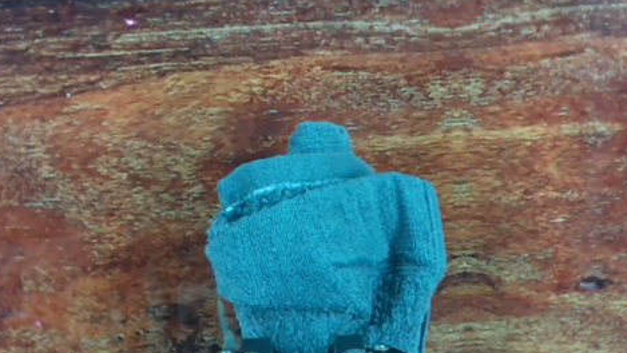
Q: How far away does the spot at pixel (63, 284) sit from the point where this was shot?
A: 13.3 inches
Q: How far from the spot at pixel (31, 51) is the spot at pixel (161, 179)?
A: 3.9 inches
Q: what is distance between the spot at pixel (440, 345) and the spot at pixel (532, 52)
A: 7.0 inches
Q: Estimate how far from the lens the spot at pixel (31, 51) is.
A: 13.1 inches
